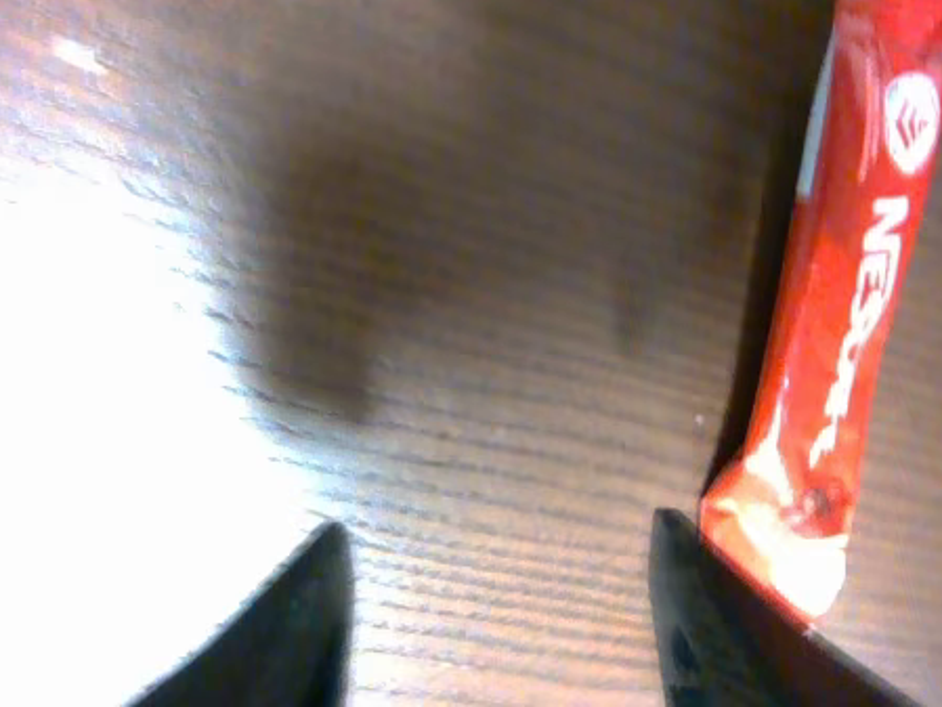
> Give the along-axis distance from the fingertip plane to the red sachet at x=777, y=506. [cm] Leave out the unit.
3.3
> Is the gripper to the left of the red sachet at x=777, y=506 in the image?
Yes.
